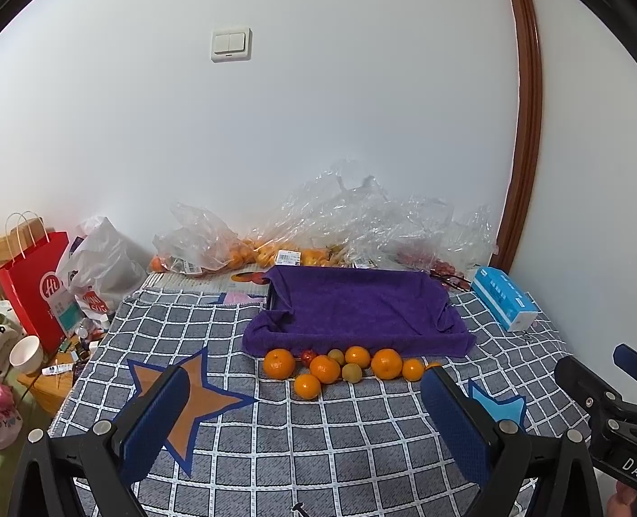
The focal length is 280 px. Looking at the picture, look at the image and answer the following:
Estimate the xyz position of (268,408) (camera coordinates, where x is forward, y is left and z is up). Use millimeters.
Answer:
(292, 58, -178)

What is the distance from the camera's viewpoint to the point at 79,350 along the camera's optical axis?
48.8 centimetres

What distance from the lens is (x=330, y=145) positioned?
599 millimetres

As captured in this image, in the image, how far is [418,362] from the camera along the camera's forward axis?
0.348m

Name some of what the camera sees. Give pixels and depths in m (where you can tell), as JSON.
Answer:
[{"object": "red paper bag", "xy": [35, 282]}, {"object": "purple towel", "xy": [360, 309], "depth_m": 0.488}, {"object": "cup", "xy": [25, 354]}, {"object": "small red fruit", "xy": [308, 357], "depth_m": 0.358}]

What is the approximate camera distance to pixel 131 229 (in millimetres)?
620

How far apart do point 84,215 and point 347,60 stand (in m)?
0.795

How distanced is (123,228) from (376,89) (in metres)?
0.723

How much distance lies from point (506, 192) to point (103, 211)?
1148mm

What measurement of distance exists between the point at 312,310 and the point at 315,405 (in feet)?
0.626

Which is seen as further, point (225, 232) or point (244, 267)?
point (244, 267)

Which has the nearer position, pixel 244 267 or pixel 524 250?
pixel 244 267

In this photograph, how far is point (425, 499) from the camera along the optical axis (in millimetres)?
189

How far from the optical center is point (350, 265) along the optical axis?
58.3cm

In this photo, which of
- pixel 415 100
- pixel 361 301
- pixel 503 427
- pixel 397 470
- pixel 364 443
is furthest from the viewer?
pixel 415 100

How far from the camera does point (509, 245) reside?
27.72 inches

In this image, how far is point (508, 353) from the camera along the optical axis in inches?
14.90

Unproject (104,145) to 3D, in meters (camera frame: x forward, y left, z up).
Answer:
(0.510, 0.534, 0.308)
